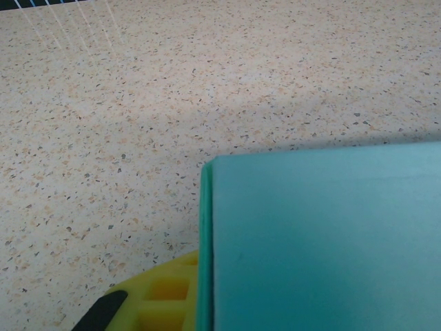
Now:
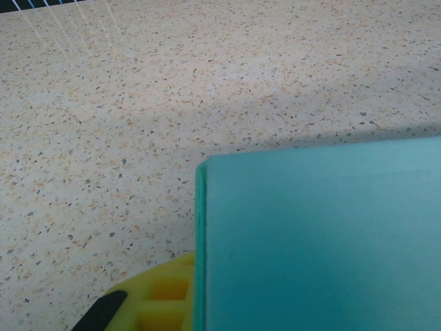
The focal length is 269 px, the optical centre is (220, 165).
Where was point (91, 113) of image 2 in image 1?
[91, 109]
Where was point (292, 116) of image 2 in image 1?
[288, 116]
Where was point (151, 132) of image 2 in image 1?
[151, 128]
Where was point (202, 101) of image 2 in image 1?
[200, 100]
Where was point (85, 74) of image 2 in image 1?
[85, 72]
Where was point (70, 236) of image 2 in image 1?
[69, 228]
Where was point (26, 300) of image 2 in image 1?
[24, 290]
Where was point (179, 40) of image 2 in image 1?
[179, 40]
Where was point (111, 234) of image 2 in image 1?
[109, 227]
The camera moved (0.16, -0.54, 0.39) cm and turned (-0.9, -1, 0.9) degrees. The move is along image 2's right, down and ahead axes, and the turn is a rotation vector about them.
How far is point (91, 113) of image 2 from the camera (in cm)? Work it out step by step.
In image 1: (91, 109)
Lens distortion: small
Without the rotation = (91, 109) rotated by (0.9, 1, -0.9) degrees = (95, 107)
Shift in y = 107 - 113 = -6 px, too small to triangulate
Depth by eye ~ 21.6 cm
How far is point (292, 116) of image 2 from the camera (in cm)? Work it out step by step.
In image 1: (288, 116)
Lens distortion: small
Without the rotation = (288, 116) rotated by (0.9, 1, -0.9) degrees = (292, 110)
Shift in y = 110 - 116 = -6 px, too small to triangulate
Depth by eye ~ 19.2 cm
